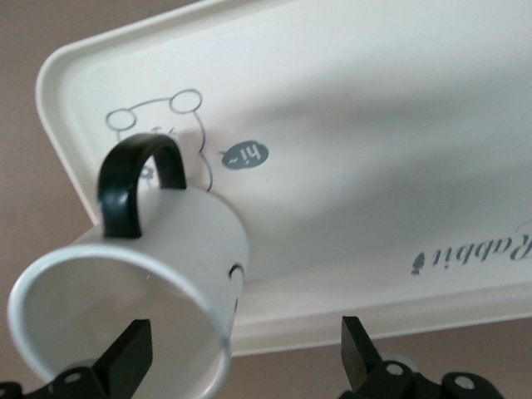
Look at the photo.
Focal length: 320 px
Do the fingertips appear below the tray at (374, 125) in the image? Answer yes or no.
Yes.
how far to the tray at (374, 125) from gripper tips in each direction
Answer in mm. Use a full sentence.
Along the gripper's own axes, the tray at (374, 125) is offset from the fingertips by 68mm right, 104mm up and 21mm forward.
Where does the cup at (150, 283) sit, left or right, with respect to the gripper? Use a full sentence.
In the photo, the cup at (150, 283) is found to the left of the gripper.
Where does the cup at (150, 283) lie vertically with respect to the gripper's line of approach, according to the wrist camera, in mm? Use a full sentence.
Seen from the wrist camera, the cup at (150, 283) sits off the gripper axis vertically, at 3mm up.
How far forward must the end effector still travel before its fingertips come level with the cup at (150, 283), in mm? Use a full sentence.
The cup at (150, 283) lies ahead of the gripper tips, along the gripper axis, by 54mm.
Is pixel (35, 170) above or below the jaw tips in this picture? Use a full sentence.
In the picture, pixel (35, 170) is above the jaw tips.
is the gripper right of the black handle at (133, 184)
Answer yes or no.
yes
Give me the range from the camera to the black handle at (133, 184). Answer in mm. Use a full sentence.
The black handle at (133, 184) sits 124mm from the camera.
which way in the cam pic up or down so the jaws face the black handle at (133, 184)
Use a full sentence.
The gripper, to aim squarely at the black handle at (133, 184), must move in the image up.
